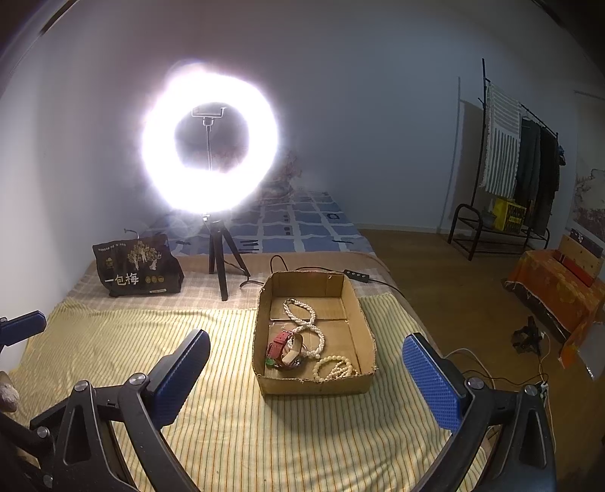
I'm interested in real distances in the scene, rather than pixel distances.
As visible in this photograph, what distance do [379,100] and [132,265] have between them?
185.9 cm

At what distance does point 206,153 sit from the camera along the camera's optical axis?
406 mm

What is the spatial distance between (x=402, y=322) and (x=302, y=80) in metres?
1.706

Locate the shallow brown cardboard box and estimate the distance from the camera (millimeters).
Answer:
[316,333], 423 millimeters

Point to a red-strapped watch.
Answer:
(282, 348)

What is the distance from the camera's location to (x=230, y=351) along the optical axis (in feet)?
1.230

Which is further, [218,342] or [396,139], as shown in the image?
[396,139]

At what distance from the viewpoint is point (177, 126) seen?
360 mm

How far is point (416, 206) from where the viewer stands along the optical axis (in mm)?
1861

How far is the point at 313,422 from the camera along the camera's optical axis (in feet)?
0.885

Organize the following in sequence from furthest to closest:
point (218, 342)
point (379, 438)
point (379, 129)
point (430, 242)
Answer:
point (430, 242), point (379, 129), point (218, 342), point (379, 438)

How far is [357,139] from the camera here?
1570mm

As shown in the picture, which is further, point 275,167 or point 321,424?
point 275,167

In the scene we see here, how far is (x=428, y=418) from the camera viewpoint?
0.844 ft

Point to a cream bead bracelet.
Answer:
(335,369)

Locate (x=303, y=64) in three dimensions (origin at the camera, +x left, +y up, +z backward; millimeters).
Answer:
(7, 1448, -1248)

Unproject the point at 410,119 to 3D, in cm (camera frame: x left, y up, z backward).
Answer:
(-85.7, 116.1, -147.7)

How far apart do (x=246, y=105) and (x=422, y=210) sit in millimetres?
1934

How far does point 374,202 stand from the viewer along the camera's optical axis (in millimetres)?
1828

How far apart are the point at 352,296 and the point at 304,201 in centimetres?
101.5
